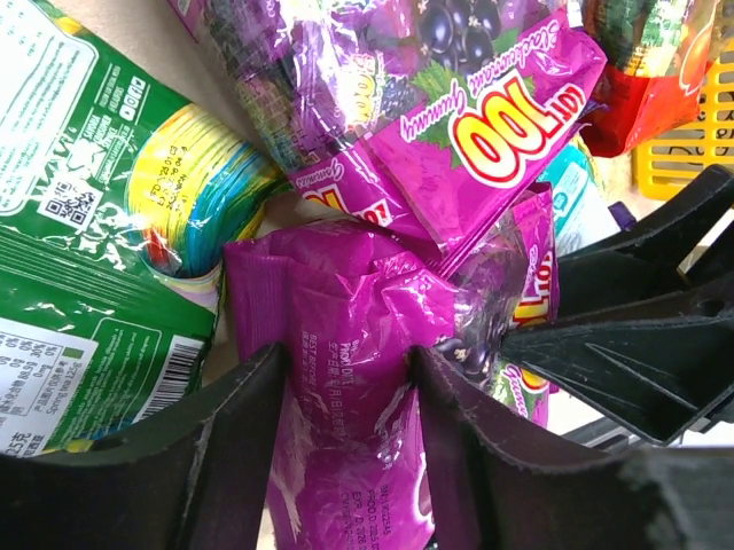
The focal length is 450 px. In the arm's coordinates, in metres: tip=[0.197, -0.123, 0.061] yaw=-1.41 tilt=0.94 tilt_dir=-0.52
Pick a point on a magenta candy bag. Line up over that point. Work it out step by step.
Magenta candy bag: at (408, 115)
Where the gripper would land: (349, 352)
Offset right in the picture ~ 0.017 m
Offset up in the picture ~ 0.076 m
Picture right, in the arm's axes = (cos(yaw), sin(yaw)) = (cos(-1.41), sin(-1.41)) = (0.160, -0.987)
Picture up, in the arm's axes = (-sin(yaw), cos(yaw)) = (0.987, 0.160)
Move = offset right * picture right + offset up * picture up = 0.017 * (0.160, -0.987) + 0.076 * (0.987, 0.160) = (0.078, -0.005) m
New position = tip + move = (0.197, -0.123) + (0.078, -0.005) = (0.275, -0.128) m
Distance to move = sqrt(0.078**2 + (-0.005)**2) = 0.078 m
Lined up to begin with (within 0.02 m)? 0.078 >= 0.02, so no
